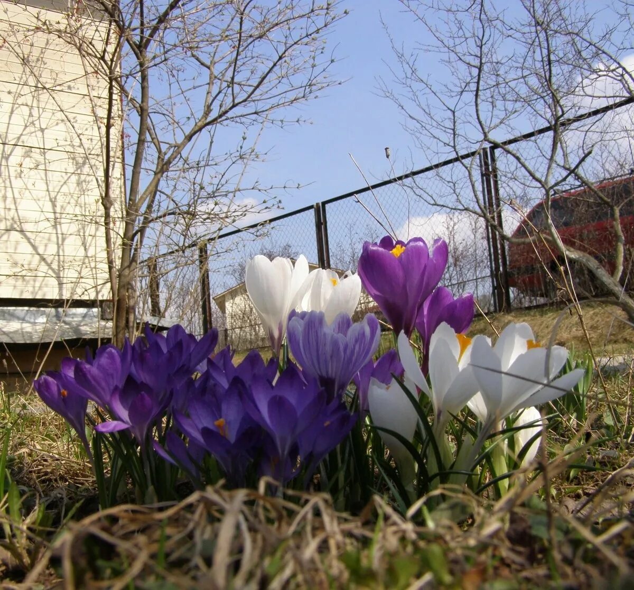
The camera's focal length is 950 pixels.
Please report how much more distance separates the camera from the crocus petal at column 270, row 294 than from the white crocus at column 394, row 420. Use a full sentence.
The depth gap between the white crocus at column 394, row 420 and the farther crocus petal at column 270, row 294 is 7.9 cm.

Please report the distance between the lens and the crocus flower at column 294, row 421. Use a full sentence.
The camera depth at the crocus flower at column 294, row 421 is 38.5 cm.

Seen from the camera, which is farther off, the spot at pixel column 445, row 369 or the spot at pixel column 415, row 278? Use a full sentence.
Of the spot at pixel column 445, row 369 and the spot at pixel column 415, row 278, the one sitting further away is the spot at pixel column 415, row 278.

